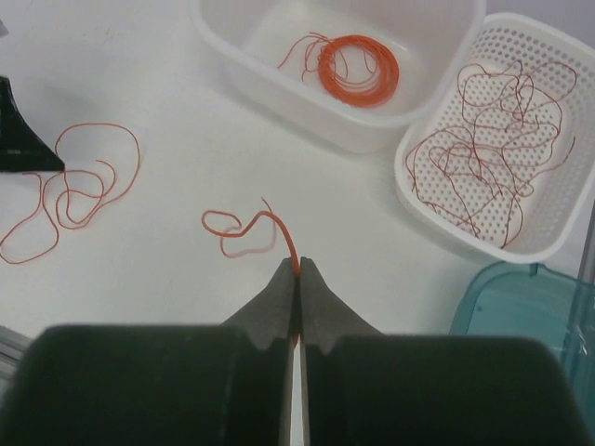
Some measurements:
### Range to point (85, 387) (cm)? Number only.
3.0

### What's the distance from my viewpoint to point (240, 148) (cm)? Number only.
56.2

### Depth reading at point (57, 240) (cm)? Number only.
51.9

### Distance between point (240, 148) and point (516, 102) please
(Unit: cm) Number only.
45.3

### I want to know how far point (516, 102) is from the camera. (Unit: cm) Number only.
58.5

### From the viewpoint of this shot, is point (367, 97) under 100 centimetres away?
yes

